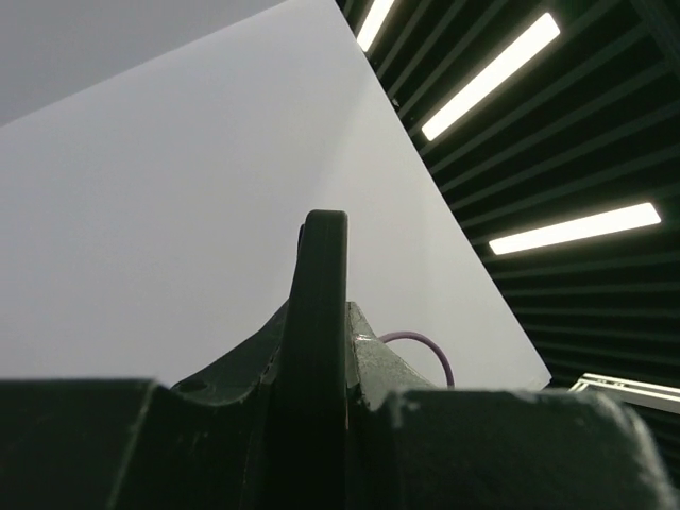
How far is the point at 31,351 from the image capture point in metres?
0.682

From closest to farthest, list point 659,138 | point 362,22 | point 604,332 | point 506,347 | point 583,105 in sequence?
point 506,347
point 659,138
point 583,105
point 604,332
point 362,22

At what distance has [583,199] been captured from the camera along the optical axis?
2056 mm

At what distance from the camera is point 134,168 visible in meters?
0.766

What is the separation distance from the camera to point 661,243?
183.5 centimetres

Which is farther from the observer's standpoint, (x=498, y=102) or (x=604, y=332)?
(x=604, y=332)

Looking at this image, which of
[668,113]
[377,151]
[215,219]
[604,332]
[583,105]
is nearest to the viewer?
[215,219]

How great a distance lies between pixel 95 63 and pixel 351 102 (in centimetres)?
48.8

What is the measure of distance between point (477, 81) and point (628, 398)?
6.109ft

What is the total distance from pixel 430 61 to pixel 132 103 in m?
2.171

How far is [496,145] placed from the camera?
235.8 centimetres

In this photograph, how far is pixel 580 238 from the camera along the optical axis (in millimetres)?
2177

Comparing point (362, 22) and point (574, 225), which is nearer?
point (574, 225)

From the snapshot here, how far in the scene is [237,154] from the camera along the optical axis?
2.711 feet

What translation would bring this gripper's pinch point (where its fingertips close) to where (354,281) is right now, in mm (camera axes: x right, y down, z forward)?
(40, 28, 735)

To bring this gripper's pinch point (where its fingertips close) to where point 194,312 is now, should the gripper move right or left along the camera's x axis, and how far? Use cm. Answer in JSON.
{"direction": "left", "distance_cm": 25.9}

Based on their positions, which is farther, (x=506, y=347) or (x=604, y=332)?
(x=604, y=332)

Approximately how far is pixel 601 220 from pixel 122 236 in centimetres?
208.9

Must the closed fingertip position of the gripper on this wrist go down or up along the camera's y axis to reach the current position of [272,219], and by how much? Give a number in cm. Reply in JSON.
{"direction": "up", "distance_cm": 9.8}

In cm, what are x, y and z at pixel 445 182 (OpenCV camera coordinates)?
(76.6, -55.1, 296.5)

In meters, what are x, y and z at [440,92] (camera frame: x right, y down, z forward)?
(0.643, -1.045, 2.605)

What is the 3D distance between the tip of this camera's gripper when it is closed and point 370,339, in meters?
0.048

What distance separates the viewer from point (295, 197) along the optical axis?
859mm

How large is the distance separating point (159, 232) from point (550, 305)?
2650 millimetres

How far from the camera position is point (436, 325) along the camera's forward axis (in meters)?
0.936

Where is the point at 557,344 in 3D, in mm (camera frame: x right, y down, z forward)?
(1566, 606, 2959)

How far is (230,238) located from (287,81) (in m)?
0.350
